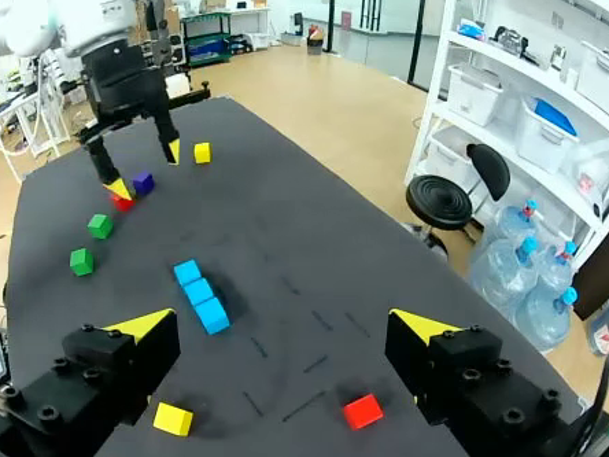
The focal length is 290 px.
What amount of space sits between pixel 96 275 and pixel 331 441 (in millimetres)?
405

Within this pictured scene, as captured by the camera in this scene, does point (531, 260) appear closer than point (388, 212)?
Yes

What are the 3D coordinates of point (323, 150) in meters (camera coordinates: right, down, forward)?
(0.129, -0.534, 1.937)

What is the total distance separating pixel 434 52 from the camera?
8.392 ft

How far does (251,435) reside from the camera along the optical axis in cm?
25.1

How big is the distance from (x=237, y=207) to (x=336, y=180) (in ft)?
0.633

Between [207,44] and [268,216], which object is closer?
[268,216]

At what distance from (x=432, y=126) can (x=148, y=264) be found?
1.552 metres

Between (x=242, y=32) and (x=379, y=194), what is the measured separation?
356.0 centimetres

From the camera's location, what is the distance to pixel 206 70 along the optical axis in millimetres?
3109

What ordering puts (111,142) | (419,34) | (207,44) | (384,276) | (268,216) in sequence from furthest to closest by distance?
1. (207,44)
2. (419,34)
3. (111,142)
4. (268,216)
5. (384,276)

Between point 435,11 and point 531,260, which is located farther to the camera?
point 435,11

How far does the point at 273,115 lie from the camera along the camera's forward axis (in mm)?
2245

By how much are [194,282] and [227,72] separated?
339.3cm

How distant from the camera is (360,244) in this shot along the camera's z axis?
0.443 m

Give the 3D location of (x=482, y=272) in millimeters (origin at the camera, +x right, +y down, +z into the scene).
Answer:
(684, 177, 960)

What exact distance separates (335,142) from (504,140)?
3.935 feet

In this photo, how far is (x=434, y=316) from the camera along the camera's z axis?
360 millimetres

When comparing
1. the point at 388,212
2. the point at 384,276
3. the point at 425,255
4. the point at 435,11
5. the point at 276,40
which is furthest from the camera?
the point at 276,40

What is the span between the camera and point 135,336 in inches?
2.97

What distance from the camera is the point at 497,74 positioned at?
47.93 inches

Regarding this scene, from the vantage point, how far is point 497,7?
1018 mm

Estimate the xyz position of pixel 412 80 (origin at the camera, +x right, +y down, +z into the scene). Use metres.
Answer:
(1.296, -1.734, 2.946)
